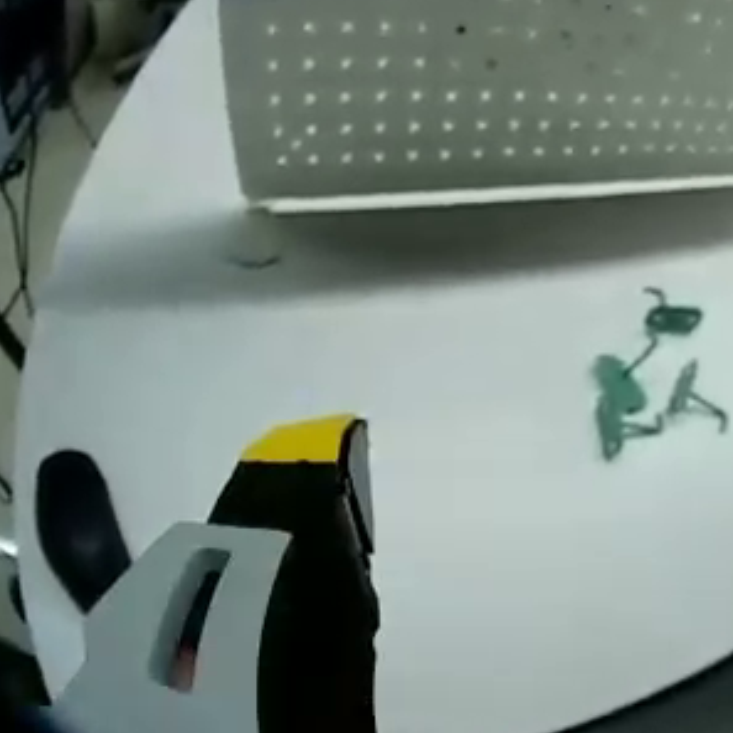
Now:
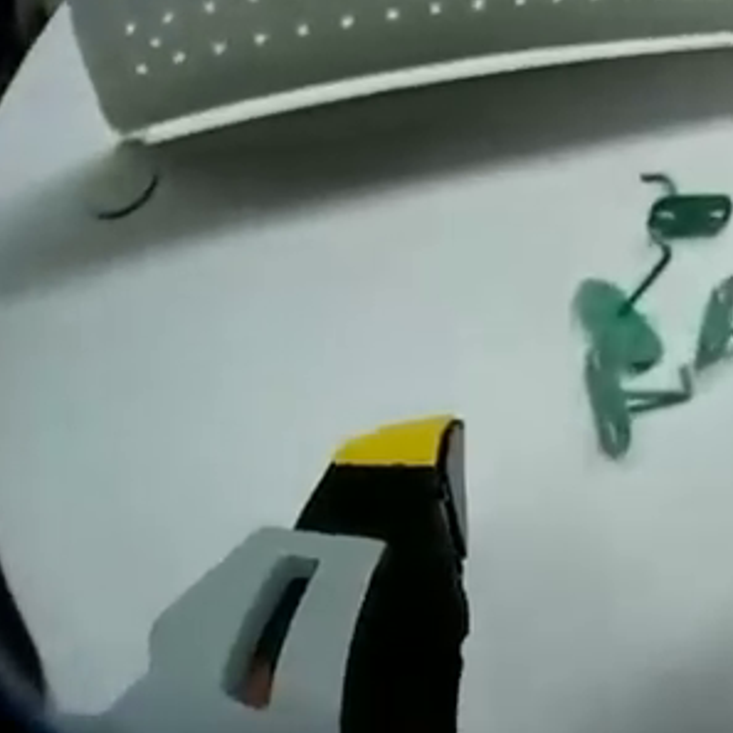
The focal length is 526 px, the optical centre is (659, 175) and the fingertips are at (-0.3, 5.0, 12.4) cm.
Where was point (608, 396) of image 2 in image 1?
[610, 425]
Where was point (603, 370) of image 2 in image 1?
[608, 410]
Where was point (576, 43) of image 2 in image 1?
[609, 181]
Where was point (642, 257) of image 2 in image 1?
[639, 343]
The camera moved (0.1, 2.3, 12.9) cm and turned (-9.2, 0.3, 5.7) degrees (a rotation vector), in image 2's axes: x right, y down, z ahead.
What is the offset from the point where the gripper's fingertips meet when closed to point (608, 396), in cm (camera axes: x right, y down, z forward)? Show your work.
In image 1: (610, 425)
Lens distortion: too large to triangulate
Estimated depth ≈ 18.7 cm
Right of the camera ≈ -2.0 cm
Down from the camera ≈ 8.4 cm
From the fingertips = (right, down, depth) - fingertips = (-2.0, 8.4, 18.7) - (-0.3, 5.0, 12.4) = (-1.7, 3.4, 6.3) cm
Would closing now pinch that exact spot? no
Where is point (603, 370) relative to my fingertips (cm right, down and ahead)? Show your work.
In image 1: (608, 410)
Lens distortion: too large to triangulate
Estimated depth ≈ 19.5 cm
Right of the camera ≈ -2.2 cm
Down from the camera ≈ 7.7 cm
From the fingertips = (right, down, depth) - fingertips = (-2.2, 7.7, 19.5) - (-0.3, 5.0, 12.4) = (-1.9, 2.7, 7.1) cm
Would closing now pinch that exact spot? no
